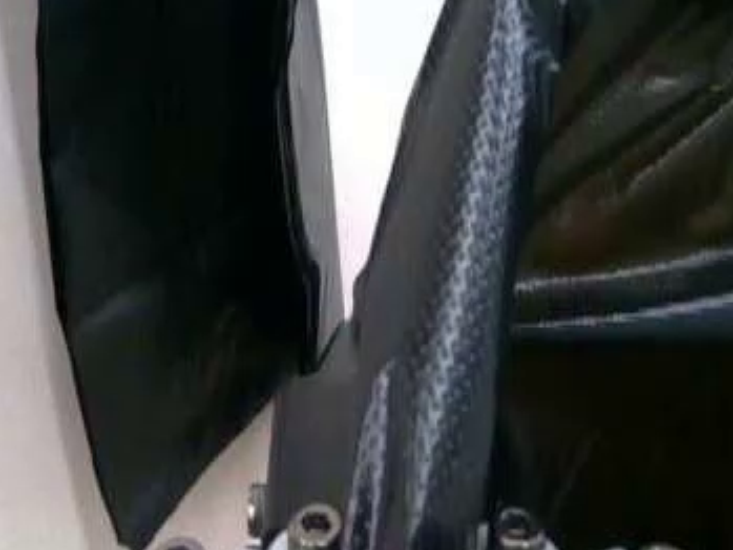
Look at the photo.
1. Camera distance of the surface at (51, 101)?
A: 14.3 cm
B: 29.2 cm
B
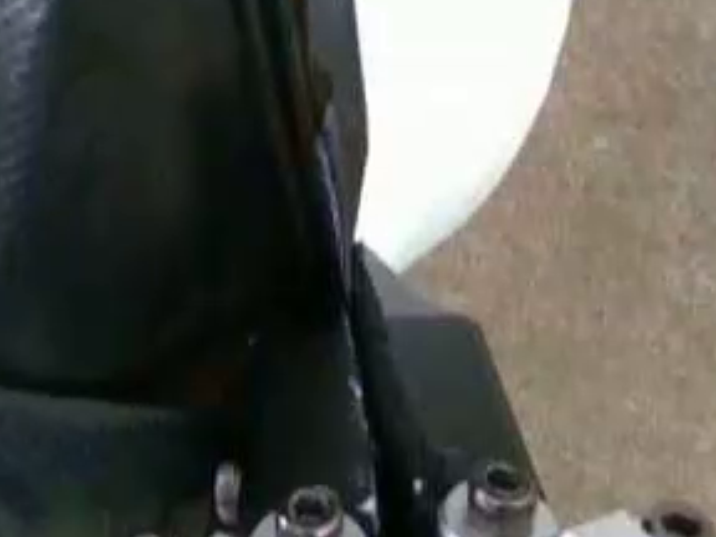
2. Camera distance of the surface at (674, 336)?
A: 19.2 cm
B: 9.1 cm
C: 40.7 cm
C
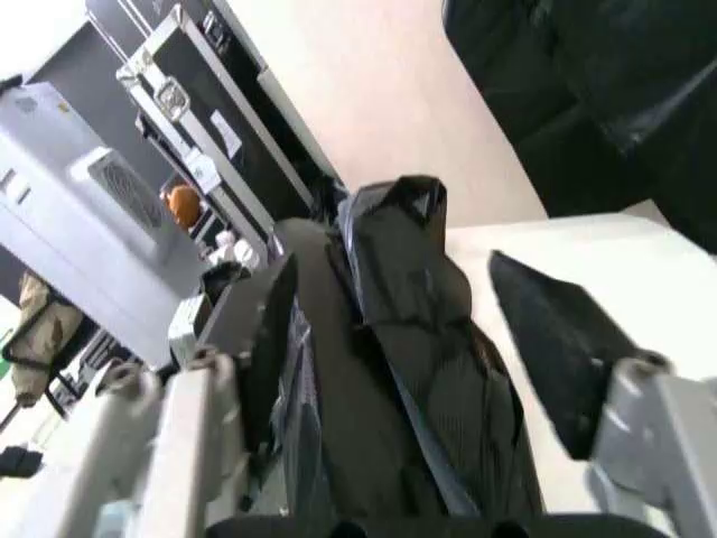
3. Camera distance of the surface at (538, 149)?
A: 9.8 cm
B: 39.2 cm
C: 78.3 cm
D: 19.6 cm
B
